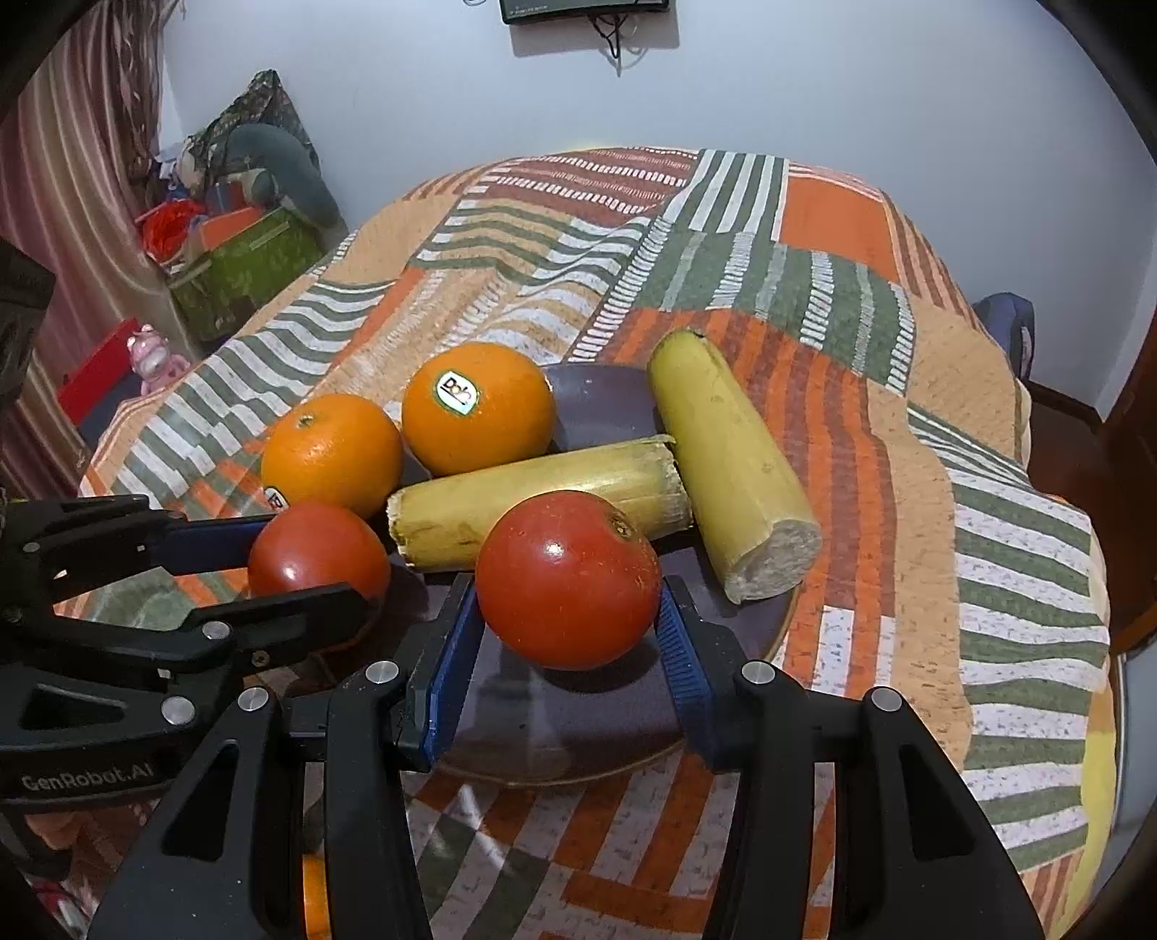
(1) To end up at the matte purple round plate located at x=532, y=726, should the green box located at x=235, y=278 be nudged left or right?
Solution: right
(2) Along the horizontal axis of the image, is the green box located at x=235, y=278 left or right of the tomato located at x=568, y=579?
Solution: left
(3) Given a 10 cm finger opening, is the tomato located at x=568, y=579 too wide? Return a boolean.
Solution: false
(4) Going by the picture alone, is the green box located at x=235, y=278 up or down from the tomato located at x=568, y=579? One word.
Solution: up
(5) In the wrist camera image, which vertical direction is the matte purple round plate located at x=532, y=726 from the tomato located at x=568, y=579? Reply with down or up.
Solution: down
(6) Would you say the tomato located at x=568, y=579 is farther from the viewer than the green box located at x=235, y=278, or closer to the viewer?
Solution: closer
